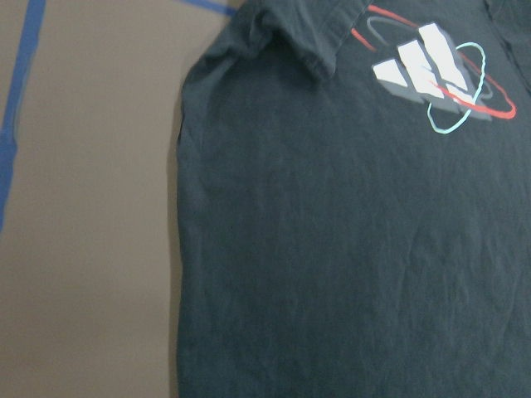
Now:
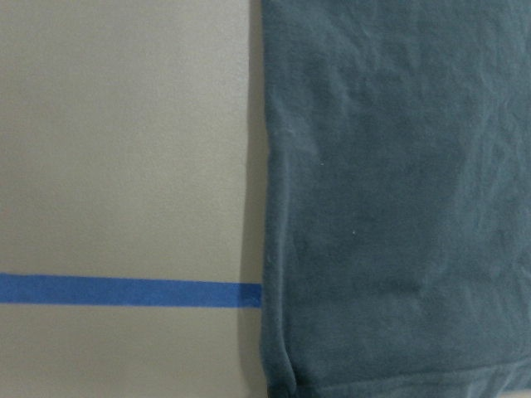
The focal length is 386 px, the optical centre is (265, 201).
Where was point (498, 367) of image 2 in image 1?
out of view
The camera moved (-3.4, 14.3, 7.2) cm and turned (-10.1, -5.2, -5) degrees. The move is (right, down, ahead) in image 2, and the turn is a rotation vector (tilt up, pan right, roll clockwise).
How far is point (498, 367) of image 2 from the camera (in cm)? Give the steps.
Same point in image 1: out of view, so can't triangulate
Depth: about 19.7 cm
